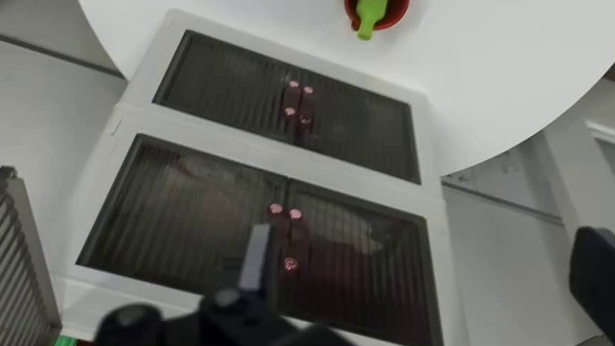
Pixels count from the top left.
For this image, determine the depth of the surface at <387, 195>.
Roughly 75.4 cm from the viewpoint.
distance from camera to the surface at <414, 174>?
81.2 cm from the camera.
Depth check: is the surface at <513, 220> in front of the surface at <516, 54> from the camera's point of view? Yes or no?
No.
Guess how far the surface at <466, 266> is from the lens.
That's 118.0 cm.
How much more depth does the surface at <433, 63> have than the surface at <144, 107>?
About 20.0 cm.
How distant is the surface at <516, 54> from the surface at <414, 174>?
It comes to 28.8 cm.
